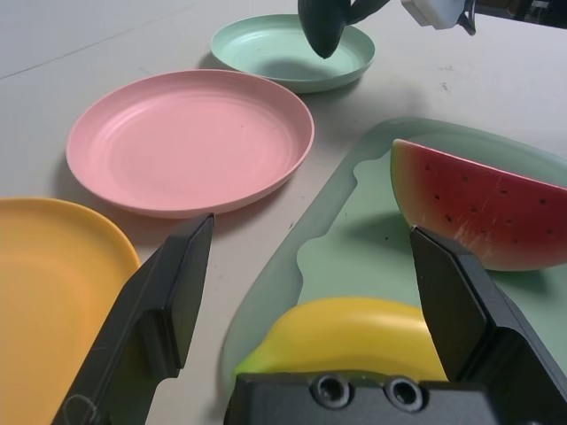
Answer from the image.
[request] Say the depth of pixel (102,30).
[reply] Roughly 506 millimetres.
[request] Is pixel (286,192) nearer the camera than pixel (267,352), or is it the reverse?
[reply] Pixel (267,352).
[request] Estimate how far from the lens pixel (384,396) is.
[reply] Roughly 58 millimetres.
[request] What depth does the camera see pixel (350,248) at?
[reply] Roughly 232 millimetres.
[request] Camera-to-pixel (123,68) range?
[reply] Roughly 420 millimetres.
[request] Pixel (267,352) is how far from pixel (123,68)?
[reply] Roughly 402 millimetres.
